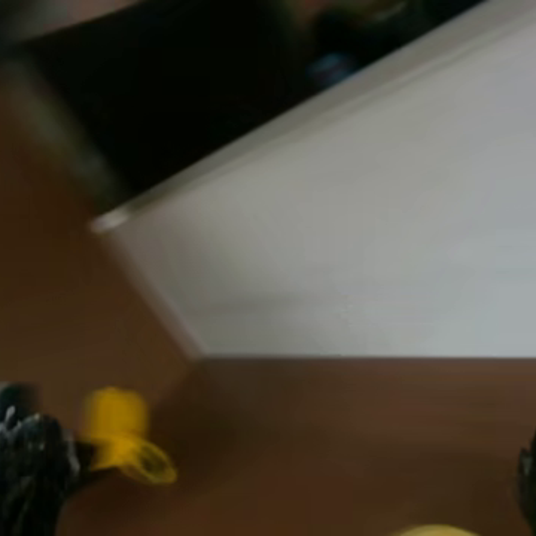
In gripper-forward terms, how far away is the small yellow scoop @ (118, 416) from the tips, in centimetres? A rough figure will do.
Roughly 23 centimetres.

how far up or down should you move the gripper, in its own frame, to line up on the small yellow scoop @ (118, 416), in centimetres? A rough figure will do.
Down 20 centimetres.

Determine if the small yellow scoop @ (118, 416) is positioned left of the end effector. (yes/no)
yes

